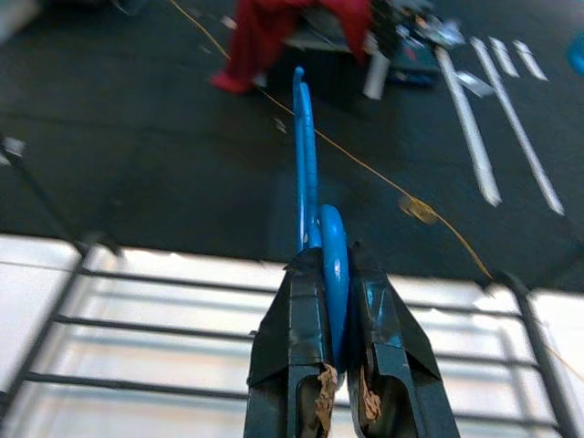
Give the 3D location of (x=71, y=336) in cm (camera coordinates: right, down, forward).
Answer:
(-49.2, 27.0, 80.5)

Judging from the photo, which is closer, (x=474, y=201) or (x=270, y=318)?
(x=270, y=318)

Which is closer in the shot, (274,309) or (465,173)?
(274,309)

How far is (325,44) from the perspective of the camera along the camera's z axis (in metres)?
1.231

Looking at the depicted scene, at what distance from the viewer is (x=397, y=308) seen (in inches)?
2.94

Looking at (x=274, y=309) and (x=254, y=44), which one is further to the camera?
(x=254, y=44)

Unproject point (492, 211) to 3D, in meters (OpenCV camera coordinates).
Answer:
(0.587, -0.009, 1.087)

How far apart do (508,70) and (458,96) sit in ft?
1.118

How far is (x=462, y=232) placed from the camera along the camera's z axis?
1.034 meters

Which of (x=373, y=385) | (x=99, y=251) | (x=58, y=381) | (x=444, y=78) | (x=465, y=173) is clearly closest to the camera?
(x=373, y=385)

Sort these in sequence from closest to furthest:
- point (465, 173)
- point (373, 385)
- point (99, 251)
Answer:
point (373, 385) → point (99, 251) → point (465, 173)

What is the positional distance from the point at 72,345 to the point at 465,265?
968 mm

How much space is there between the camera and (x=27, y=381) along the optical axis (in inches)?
25.68

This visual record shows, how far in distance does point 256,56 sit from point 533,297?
1.049m

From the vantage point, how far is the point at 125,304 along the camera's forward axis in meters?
0.851

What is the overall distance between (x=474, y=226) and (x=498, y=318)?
268 mm

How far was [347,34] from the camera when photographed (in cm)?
104.5

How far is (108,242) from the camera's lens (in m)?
0.850

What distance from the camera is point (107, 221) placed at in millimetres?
957

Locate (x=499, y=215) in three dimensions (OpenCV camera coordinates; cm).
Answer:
(60.5, 0.5, 108.1)

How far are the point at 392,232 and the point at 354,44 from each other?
548 millimetres

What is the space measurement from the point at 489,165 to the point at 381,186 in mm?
393

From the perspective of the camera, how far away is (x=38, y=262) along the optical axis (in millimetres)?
926
